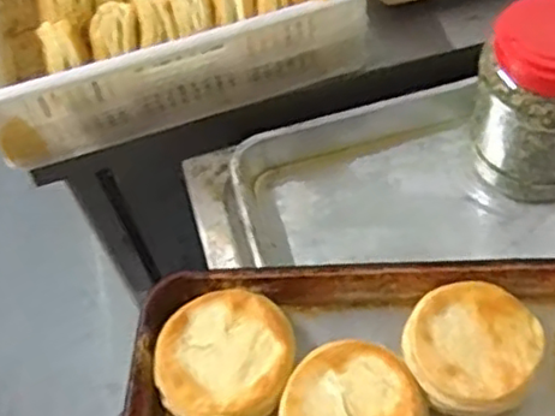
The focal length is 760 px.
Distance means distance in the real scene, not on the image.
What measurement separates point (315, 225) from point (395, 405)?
9.31 inches

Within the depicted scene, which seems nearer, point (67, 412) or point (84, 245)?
point (67, 412)

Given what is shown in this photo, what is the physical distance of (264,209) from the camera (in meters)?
0.795

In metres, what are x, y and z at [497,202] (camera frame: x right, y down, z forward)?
(0.227, -0.006, 0.772)

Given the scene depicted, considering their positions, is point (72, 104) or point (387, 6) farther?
point (387, 6)

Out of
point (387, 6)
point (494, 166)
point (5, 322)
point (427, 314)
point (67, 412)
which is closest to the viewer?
point (427, 314)

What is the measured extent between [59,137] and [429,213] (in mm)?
388

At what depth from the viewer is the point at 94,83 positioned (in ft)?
2.429

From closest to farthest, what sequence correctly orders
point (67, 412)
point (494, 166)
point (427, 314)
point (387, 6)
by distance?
point (427, 314)
point (494, 166)
point (387, 6)
point (67, 412)

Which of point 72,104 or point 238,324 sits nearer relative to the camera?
point 238,324

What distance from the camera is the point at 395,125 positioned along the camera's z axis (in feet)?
2.675

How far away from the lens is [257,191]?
80.7cm

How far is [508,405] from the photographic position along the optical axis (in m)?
0.593

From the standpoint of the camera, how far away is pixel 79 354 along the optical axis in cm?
162.0

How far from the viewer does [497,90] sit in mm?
681

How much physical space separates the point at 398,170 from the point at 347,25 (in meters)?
0.161

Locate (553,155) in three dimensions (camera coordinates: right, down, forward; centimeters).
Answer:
(26.1, -4.9, 70.2)

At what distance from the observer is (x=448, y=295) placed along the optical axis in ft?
2.032

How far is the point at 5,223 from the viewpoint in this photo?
75.32 inches

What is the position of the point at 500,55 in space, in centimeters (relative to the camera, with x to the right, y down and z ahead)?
(20.3, -13.8, 67.0)

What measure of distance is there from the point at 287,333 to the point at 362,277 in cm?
7.8

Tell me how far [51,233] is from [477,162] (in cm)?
131.0

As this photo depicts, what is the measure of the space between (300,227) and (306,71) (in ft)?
0.552
